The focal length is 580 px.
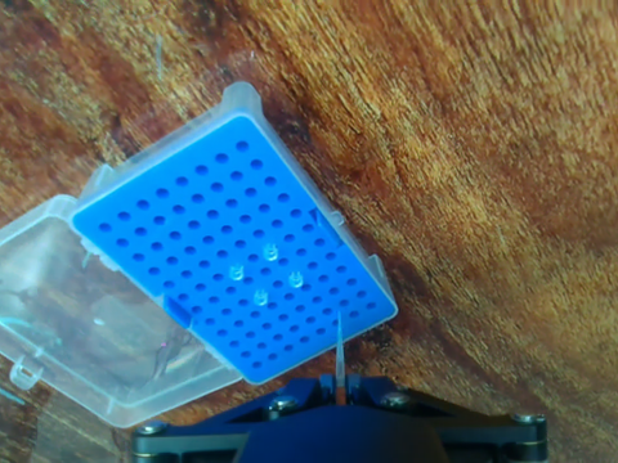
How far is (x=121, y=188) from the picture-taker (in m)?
0.22

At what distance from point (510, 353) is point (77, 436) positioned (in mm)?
260

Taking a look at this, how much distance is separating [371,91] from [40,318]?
191mm

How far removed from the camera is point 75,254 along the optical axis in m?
0.27

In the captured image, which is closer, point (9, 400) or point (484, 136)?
point (484, 136)

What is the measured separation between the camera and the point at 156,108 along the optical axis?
238 mm

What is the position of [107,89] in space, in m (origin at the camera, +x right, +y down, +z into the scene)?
(-0.078, -0.055, 0.232)

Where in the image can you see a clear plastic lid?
(57, 315)

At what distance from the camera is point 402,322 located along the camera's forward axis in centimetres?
32.0

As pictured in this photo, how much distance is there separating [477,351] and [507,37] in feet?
0.61

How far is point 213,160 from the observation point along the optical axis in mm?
215

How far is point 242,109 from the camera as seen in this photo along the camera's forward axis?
0.21 meters

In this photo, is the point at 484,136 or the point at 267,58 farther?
the point at 484,136

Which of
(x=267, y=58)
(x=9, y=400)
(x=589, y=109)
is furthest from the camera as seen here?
(x=9, y=400)

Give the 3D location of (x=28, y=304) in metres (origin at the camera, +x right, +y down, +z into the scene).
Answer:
(-0.131, 0.034, 0.286)

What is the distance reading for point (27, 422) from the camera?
343 mm

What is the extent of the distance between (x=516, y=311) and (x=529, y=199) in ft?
0.25

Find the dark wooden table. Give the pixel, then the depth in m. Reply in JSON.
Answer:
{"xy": [540, 193], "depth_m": 0.276}

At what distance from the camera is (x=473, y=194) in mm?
274
